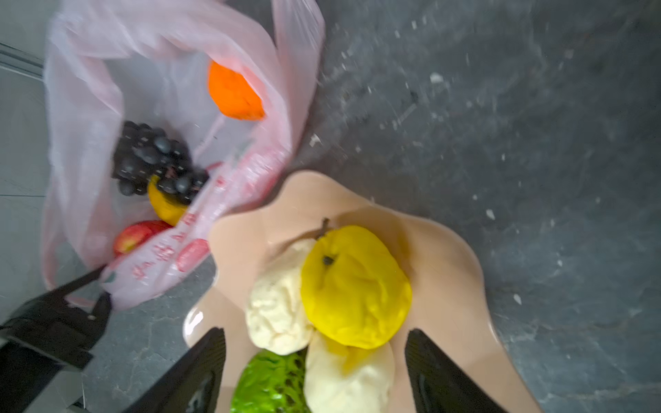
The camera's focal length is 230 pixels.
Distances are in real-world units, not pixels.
Between the point at [420, 161] and the point at [369, 286], the distance is eleven centimetres.
The estimated depth of the point at [522, 83] from the camera is sixteen centimetres.
The point at [98, 52] sits deeper in the scene than the point at [369, 286], by eleven centimetres.
The vector from the point at [473, 29] to the point at [522, 83] has a length of five centimetres.
The point at [573, 236] lies at roughly fifteen centimetres from the camera.
From the viewpoint of this photo, the point at [473, 29] is seventeen centimetres away.
